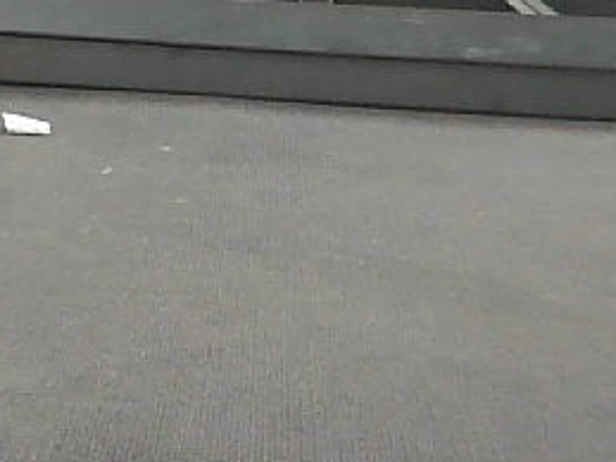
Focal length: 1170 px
In camera coordinates, the white scrap at pixel (22, 122) has a depth of 31.9 inches.
In camera coordinates, point (262, 51) has a depth of 37.6 inches.
In camera coordinates, point (327, 394) has a depth of 18.9 inches.
In camera coordinates, point (493, 163) has a depth of 33.2 inches.
In camera coordinates, point (327, 141) has a depth of 33.9 inches.
In camera coordinates, point (53, 458) has a depth of 16.0 inches.
The vector from the white scrap at pixel (22, 122) to point (560, 439) has a length of 18.9 inches.
The camera is separated from point (560, 439) by 18.2 inches.
